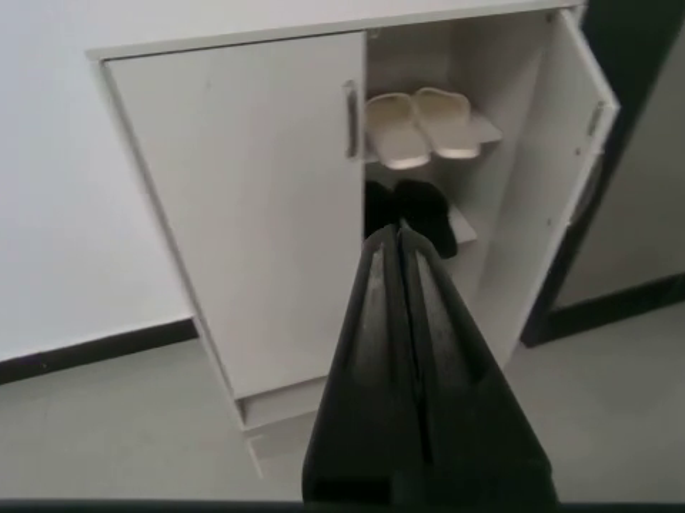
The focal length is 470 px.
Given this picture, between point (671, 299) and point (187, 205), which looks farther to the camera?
point (671, 299)

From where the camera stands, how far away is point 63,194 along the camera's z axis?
742 millimetres

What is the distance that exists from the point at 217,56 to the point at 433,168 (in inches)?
22.03

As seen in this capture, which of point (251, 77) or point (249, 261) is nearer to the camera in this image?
point (251, 77)

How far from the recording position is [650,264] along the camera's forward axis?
93.0 centimetres

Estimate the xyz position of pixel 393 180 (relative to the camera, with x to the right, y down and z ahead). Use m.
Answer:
(0.095, -0.143, 0.878)

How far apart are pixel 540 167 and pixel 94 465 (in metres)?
0.91

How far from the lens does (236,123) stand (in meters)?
0.45

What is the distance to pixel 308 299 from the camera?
0.67m

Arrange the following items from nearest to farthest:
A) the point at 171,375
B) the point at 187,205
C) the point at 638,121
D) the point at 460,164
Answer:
the point at 187,205
the point at 638,121
the point at 460,164
the point at 171,375

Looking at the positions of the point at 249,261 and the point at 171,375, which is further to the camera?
the point at 171,375

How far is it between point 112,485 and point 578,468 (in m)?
0.85

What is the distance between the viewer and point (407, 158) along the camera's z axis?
1.902ft

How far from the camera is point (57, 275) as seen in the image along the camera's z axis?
33.14 inches

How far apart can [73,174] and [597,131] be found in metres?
0.72

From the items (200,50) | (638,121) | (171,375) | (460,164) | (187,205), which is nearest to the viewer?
(200,50)

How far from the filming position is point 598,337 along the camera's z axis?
1.04 metres

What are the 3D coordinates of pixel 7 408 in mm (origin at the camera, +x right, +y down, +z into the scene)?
(-662, 301, 941)

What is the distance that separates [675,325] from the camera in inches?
41.87

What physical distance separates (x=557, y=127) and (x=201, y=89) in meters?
0.39

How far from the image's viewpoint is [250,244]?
56.2 cm

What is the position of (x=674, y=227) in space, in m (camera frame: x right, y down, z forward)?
(0.625, -0.055, 0.857)

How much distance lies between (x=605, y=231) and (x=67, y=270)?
36.86 inches
